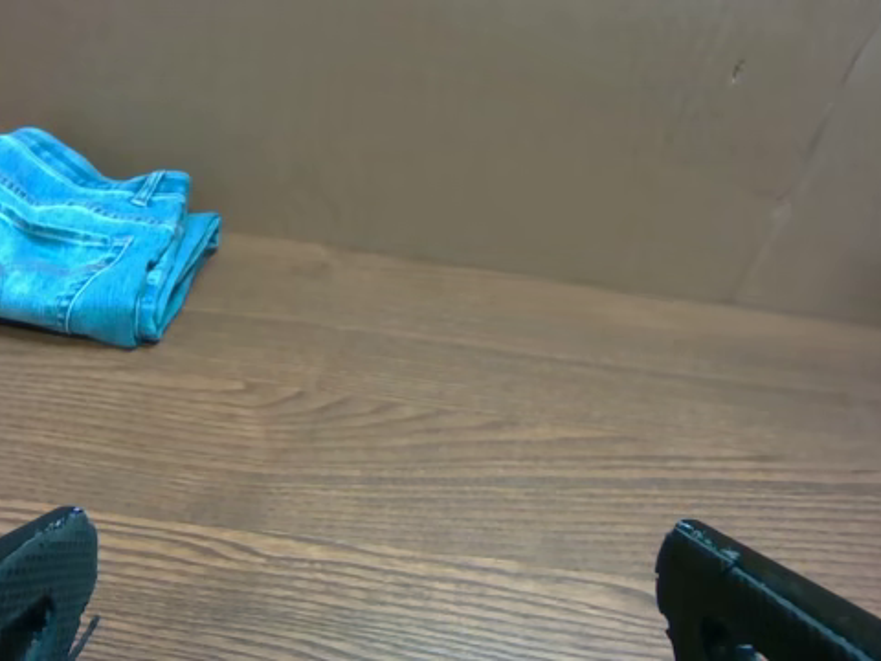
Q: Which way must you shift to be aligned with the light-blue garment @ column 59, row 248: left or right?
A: Left
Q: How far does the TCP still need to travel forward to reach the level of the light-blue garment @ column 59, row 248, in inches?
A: 14.0 in
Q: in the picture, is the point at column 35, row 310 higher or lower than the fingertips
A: Higher
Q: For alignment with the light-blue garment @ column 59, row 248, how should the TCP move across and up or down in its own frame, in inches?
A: Left: 9.5 in, then down: 2.7 in
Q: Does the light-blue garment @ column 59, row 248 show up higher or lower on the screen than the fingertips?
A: Higher
